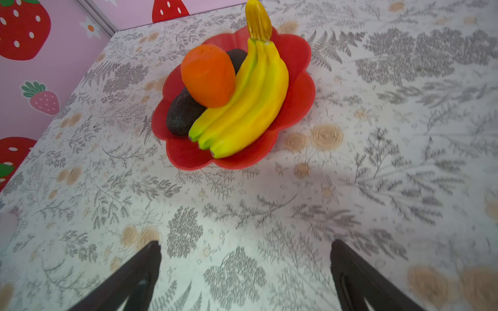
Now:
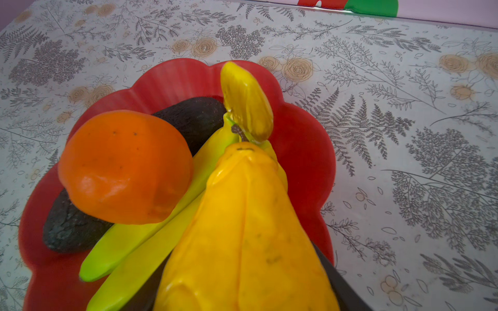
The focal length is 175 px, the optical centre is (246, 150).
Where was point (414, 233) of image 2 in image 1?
[371, 86]
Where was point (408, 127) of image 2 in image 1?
[363, 36]
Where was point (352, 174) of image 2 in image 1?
[331, 70]
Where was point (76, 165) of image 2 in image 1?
[190, 64]
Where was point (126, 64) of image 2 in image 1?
[176, 61]
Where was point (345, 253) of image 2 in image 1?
[331, 107]
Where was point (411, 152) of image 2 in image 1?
[366, 48]
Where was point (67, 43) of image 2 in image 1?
[134, 62]
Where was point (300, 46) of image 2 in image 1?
[287, 15]
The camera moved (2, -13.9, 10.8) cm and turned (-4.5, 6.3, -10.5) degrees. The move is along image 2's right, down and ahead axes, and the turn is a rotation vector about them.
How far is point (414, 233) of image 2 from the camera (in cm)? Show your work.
Match in image 1: (371, 86)
Lens distortion: small
Corrected for the turn = (371, 86) rotated by (4.5, -6.3, 10.5) degrees = (357, 97)
Parallax in y = 97 - 233 = -136 px
Pixels from centre = 97 - 150 = -53 px
Depth = (focal length · move down - pixels from centre · move ahead) / parallax = (175 · (-13.9) - (-53) · 10.8) / (-136) = (-2432.5 - (-572.4)) / (-136) = -1860.1 / (-136) = 13.7 cm
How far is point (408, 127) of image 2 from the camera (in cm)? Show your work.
Match in image 1: (363, 36)
Lens distortion: small, but non-square pixels can throw off triangulation
Estimated depth ≈ 18.1 cm
